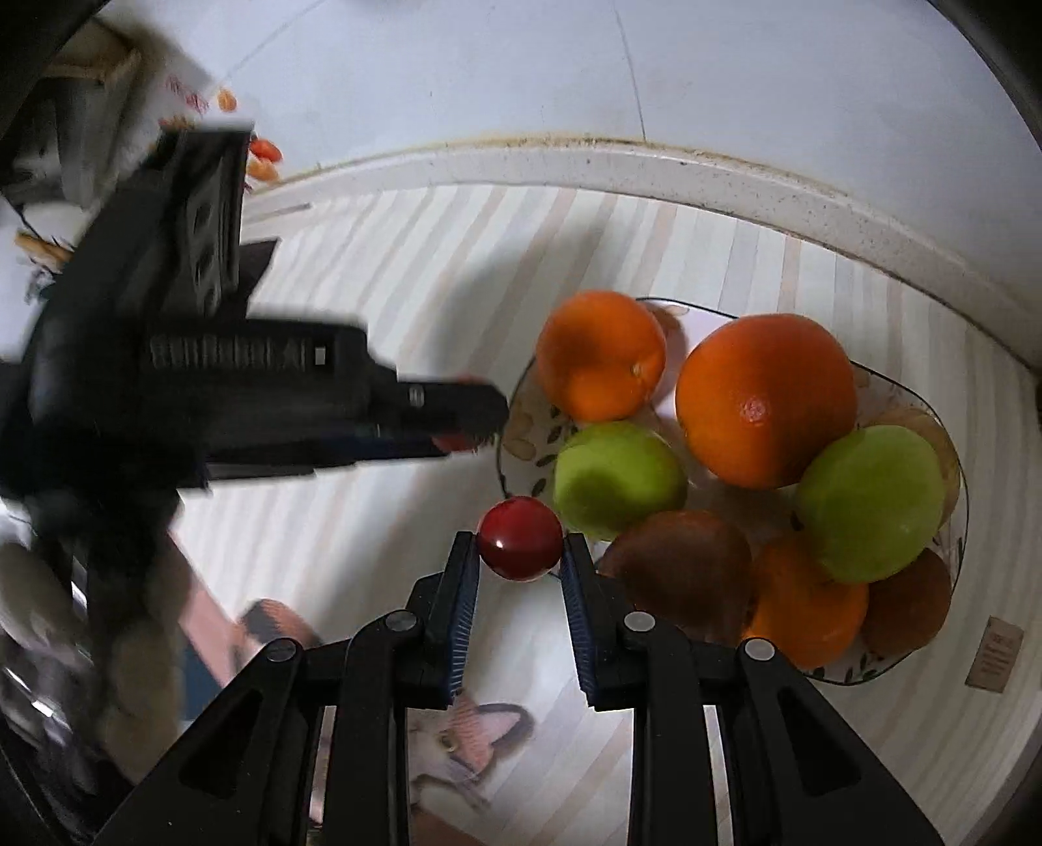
If a lid made to fit the red cherry tomato at (519, 533) were put over the bright orange at (602, 345), would it be too small? Answer: Yes
Would someone be mistaken to describe the bright orange at (602, 345) as bigger than the red cherry tomato at (519, 533)? Answer: No
